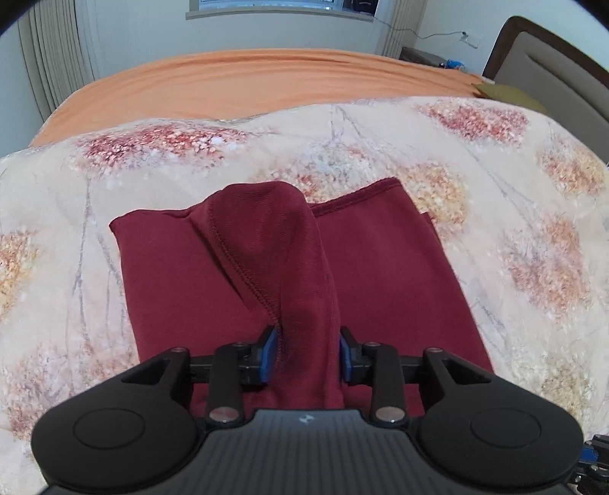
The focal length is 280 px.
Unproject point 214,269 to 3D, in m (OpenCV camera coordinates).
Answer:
(-0.054, 0.004, 0.160)

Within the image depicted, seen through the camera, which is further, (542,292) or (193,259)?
(542,292)

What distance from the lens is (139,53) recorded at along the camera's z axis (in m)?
1.306

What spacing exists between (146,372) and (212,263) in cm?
9.3

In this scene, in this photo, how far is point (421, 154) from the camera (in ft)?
1.206

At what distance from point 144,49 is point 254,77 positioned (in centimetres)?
150.3

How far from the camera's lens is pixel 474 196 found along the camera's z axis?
13.10 inches

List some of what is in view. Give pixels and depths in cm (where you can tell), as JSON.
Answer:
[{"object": "cream floral blanket", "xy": [514, 236], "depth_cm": 30.0}, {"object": "small olive cushion", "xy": [499, 91], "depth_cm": 89.1}, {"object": "orange sheet", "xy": [236, 88], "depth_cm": 63.8}, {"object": "headboard", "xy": [560, 65]}, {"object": "dark red garment", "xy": [388, 267], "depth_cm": 22.4}, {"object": "bed", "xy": [267, 80], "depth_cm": 68.0}]

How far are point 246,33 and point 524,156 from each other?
2.046 metres

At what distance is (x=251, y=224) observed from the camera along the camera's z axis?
14.8 cm

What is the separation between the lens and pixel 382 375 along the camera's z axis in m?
0.080

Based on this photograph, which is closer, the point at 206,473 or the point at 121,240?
the point at 206,473

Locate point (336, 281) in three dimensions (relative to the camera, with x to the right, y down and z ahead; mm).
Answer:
(23, 14, 214)

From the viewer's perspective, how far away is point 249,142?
28.4 centimetres

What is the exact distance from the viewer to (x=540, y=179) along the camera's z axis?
36.6cm

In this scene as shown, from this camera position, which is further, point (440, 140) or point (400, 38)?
point (400, 38)

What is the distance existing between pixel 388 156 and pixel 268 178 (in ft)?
0.576

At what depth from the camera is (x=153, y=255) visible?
0.533 feet
